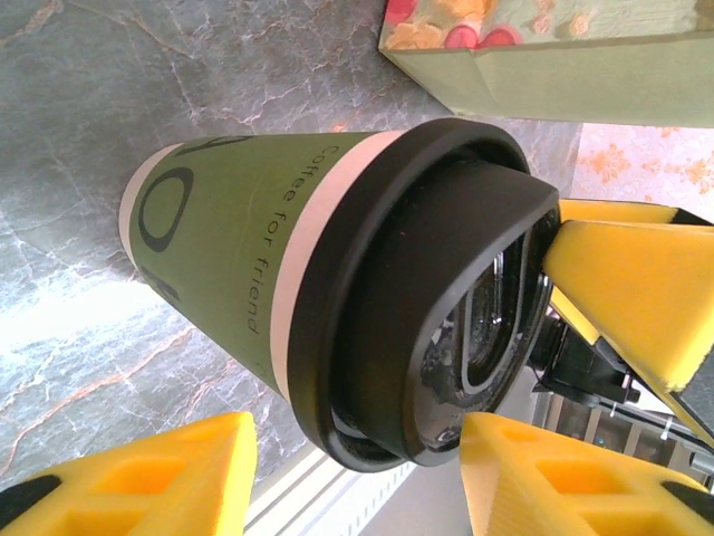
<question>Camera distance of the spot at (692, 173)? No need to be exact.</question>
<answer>0.61 m</answer>
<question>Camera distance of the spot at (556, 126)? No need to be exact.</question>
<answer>0.52 m</answer>
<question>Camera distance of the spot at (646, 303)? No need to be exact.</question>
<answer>0.09 m</answer>
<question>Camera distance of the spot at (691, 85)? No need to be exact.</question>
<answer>0.19 m</answer>
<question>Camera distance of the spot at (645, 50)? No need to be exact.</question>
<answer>0.17 m</answer>
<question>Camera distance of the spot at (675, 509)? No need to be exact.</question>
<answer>0.06 m</answer>
